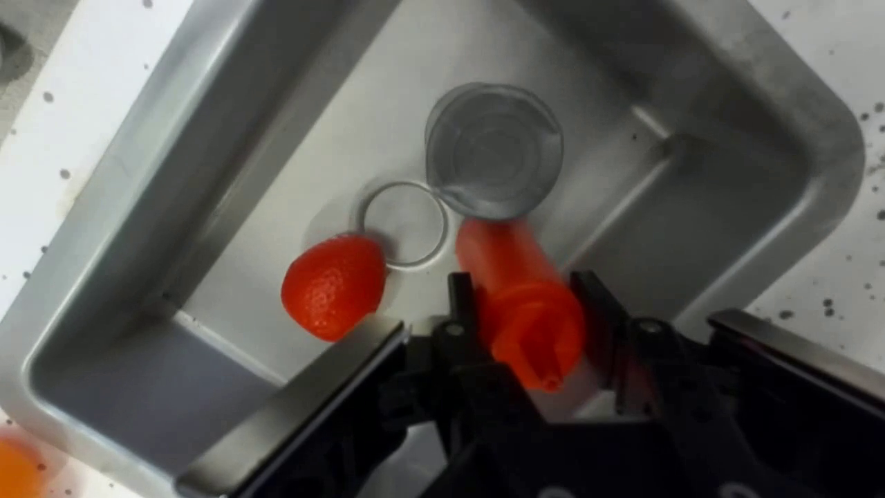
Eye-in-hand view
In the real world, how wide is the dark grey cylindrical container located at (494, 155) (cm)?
4.1
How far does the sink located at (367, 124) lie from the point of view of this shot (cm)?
21.3
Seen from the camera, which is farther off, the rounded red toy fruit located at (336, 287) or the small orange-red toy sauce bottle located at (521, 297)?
rounded red toy fruit
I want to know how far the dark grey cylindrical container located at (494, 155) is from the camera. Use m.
0.150
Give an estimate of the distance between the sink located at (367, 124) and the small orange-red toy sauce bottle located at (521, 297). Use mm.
109
